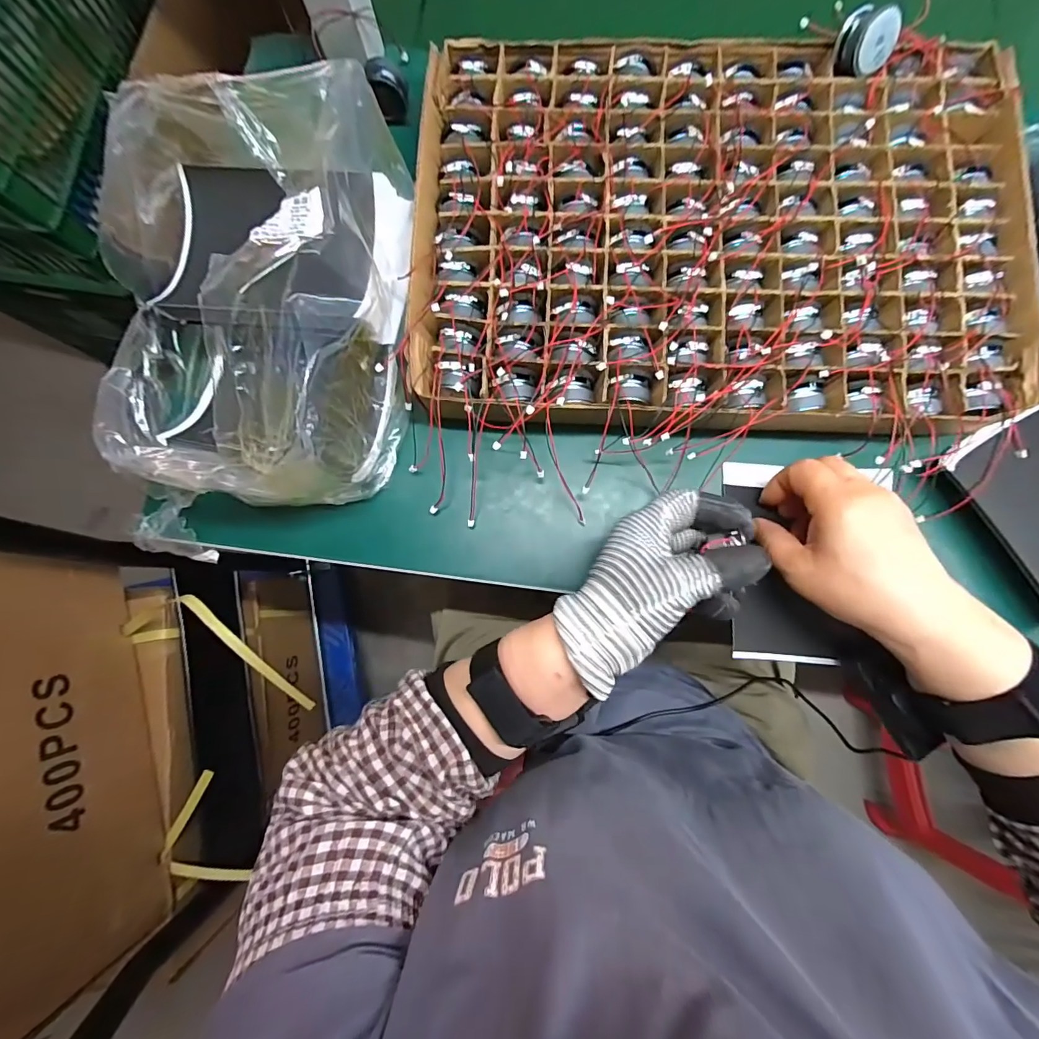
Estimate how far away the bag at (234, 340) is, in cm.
29.0
